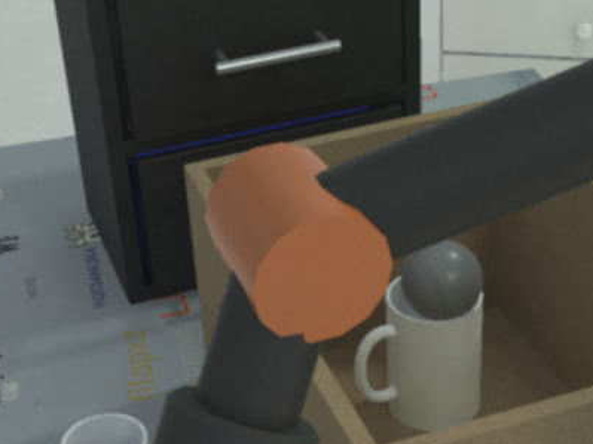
The vector from the point at (167, 269) to the ball @ (442, 281) has a length of 34.6 cm.
Measured from the camera, the closer of the ball @ (442, 281) and the point at (454, 437) is the point at (454, 437).
Along the camera's viewing axis, the point at (208, 296) is 114.3 cm out.
The distance from the camera to the point at (461, 321) is 109.1 cm.
The depth of the point at (167, 269) is 131.6 cm.
For the point at (583, 77) versus the point at (72, 189), the deeper object is the point at (72, 189).
The point at (179, 324) has a depth from the camera of 130.4 cm.
